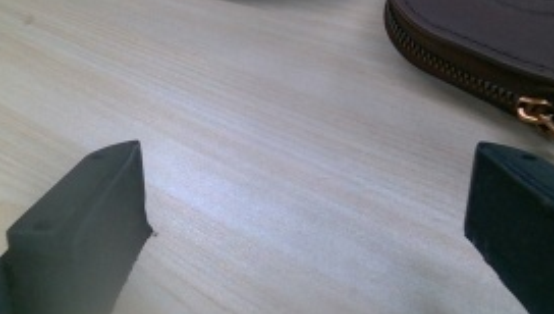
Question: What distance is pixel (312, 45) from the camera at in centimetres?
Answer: Close to 17.9 cm.

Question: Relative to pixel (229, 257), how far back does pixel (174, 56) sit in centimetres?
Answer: Approximately 4.4 cm.

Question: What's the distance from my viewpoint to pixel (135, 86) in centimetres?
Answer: Looks like 18.1 cm.

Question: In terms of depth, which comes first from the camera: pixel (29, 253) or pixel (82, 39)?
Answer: The closer one is pixel (29, 253).

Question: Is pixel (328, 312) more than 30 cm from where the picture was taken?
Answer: nope

